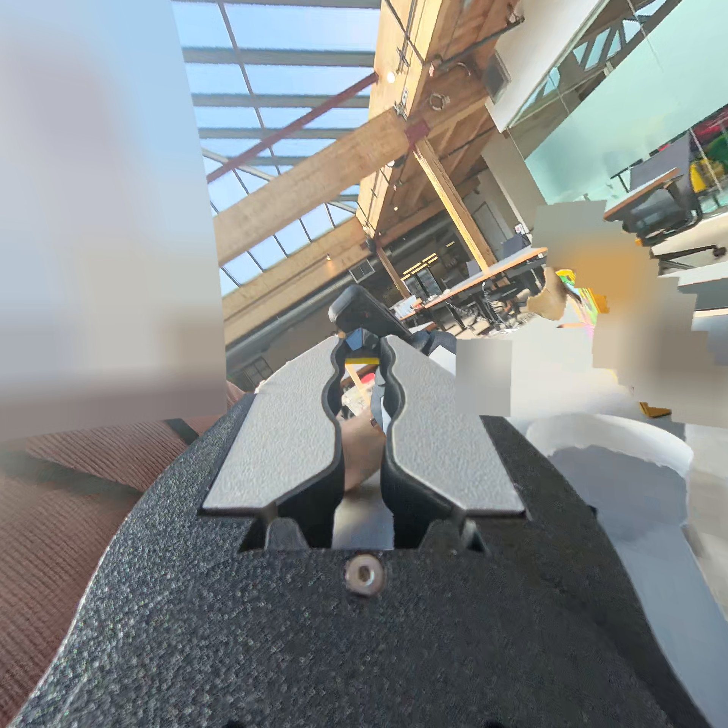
[request] The spot at (x=9, y=692) or the spot at (x=518, y=502), farther from camera?
[reply] The spot at (x=9, y=692) is the more distant one.
[request] Compute the depth difference, the spot at (x=236, y=217) minus the spot at (x=653, y=581).
[reply] Close to 412.2 cm.
[request] Distance to the spot at (x=58, y=551) exceeds distance to the spot at (x=149, y=699) by how much?
[reply] The spot at (x=58, y=551) is 14.0 cm farther back.
